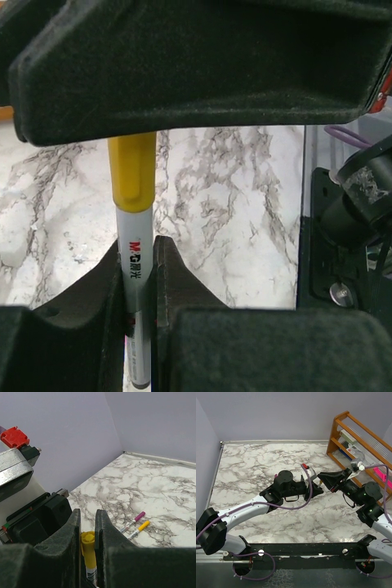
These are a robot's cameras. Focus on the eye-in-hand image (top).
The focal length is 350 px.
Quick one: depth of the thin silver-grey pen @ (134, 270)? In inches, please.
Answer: about 3.9 inches
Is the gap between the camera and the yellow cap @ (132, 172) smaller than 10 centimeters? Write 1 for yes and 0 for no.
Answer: 1
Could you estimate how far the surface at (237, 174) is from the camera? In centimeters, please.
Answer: about 49.9 centimeters
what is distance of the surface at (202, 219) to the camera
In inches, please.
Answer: about 17.5 inches
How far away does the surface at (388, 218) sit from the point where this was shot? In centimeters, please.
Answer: about 36.6 centimeters
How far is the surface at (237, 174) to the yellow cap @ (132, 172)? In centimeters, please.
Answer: about 42.0 centimeters
